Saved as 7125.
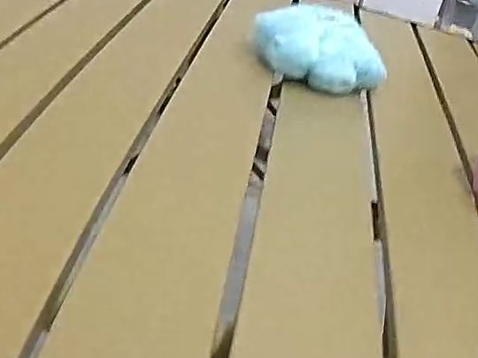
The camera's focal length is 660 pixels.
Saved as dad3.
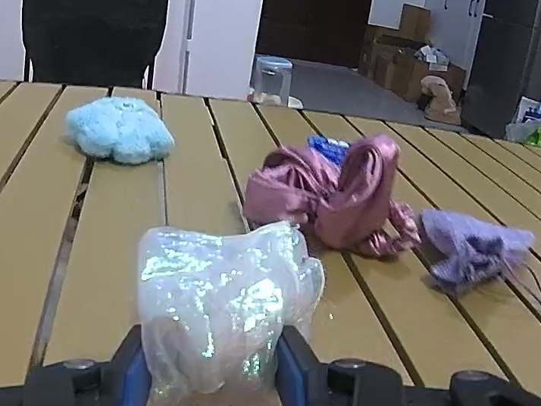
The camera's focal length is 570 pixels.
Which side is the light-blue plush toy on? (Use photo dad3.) Left.
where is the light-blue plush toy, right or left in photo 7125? Right.
